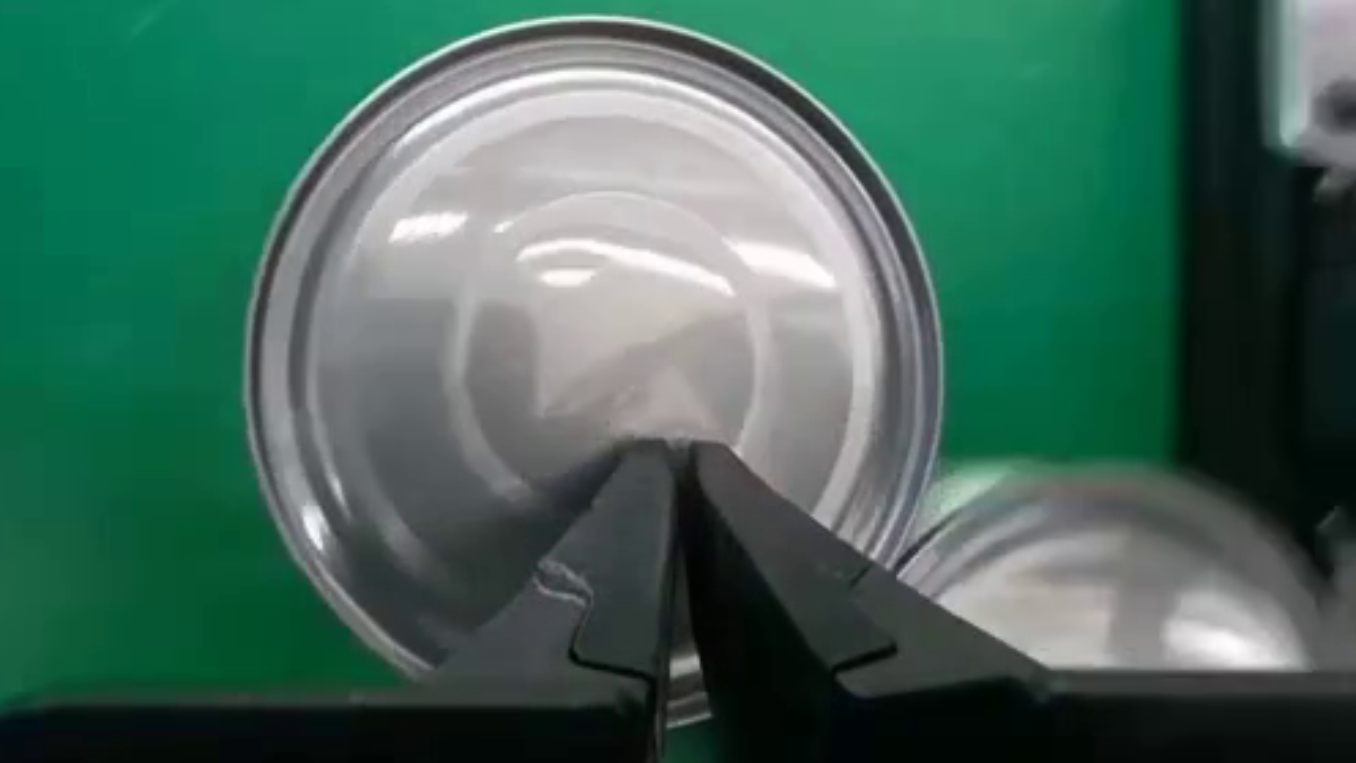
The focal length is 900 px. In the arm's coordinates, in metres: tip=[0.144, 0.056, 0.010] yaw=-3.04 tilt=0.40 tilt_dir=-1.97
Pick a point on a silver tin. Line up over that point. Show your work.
Silver tin: at (561, 313)
Where the gripper would land: (642, 473)
Gap right in the image ≈ -0.015 m
Gap up in the image ≈ 0.023 m
Image right, in the arm's axes = (cos(yaw), sin(yaw)) = (cos(-3.04), sin(-3.04)) = (-0.995, -0.101)
Image up, in the arm's axes = (-sin(yaw), cos(yaw)) = (0.101, -0.995)
Move = gap right × image right + gap up × image up = -0.015 × (-0.995, -0.101) + 0.023 × (0.101, -0.995) = (0.017, -0.021) m
Goal = tip + move = (0.144, 0.056) + (0.017, -0.021) = (0.161, 0.035) m
Length of the move = √(0.017² + (-0.021)²) = 0.027 m
Lined up to begin with (within 0.02 m)? 0.027 ≥ 0.02, so no
